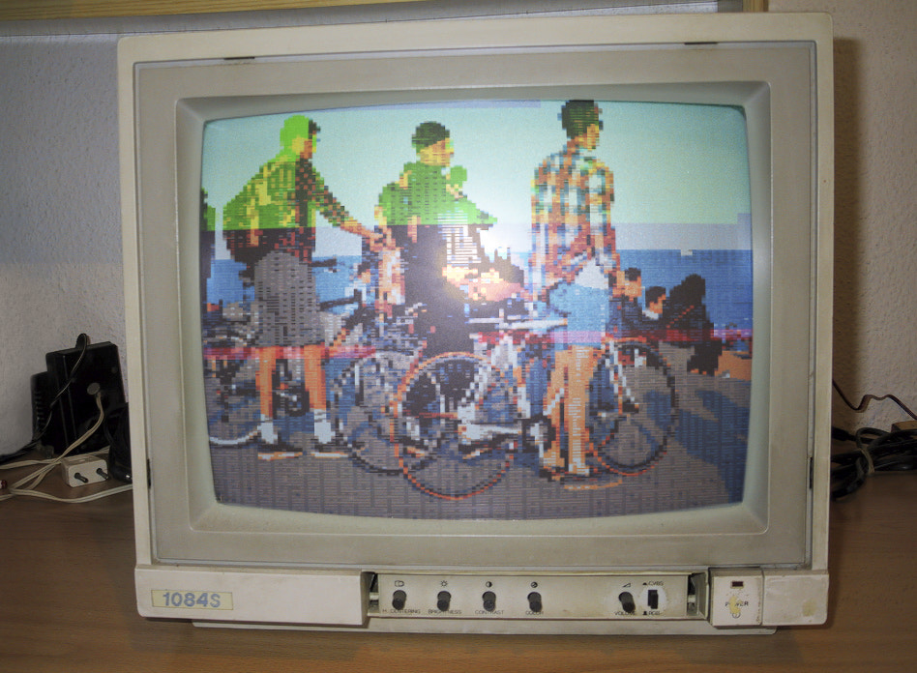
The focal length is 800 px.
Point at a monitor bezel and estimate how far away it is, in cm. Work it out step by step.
Pixel: (448, 71)
Edge pixels: (129, 264), (825, 274)
Size in the image = √((825 − 129)² + (274 − 264)²) = 696 px
True size ≈ 34.9 cm
Distance = focal length × true size ÷ size in the image = 800 × 34.9 ÷ 696 = 40.1 cm
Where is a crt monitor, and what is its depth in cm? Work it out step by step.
Pixel: (482, 324)
Edge pixels: (129, 324), (825, 324)
Size in the image = 825 − 129 = 696 px
True size ≈ 35.1 cm
Distance = focal length × true size ÷ size in the image = 800 × 35.1 ÷ 696 = 40.3 cm
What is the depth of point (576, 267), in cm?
39.7
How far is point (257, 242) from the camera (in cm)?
40.8
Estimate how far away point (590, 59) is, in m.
0.39
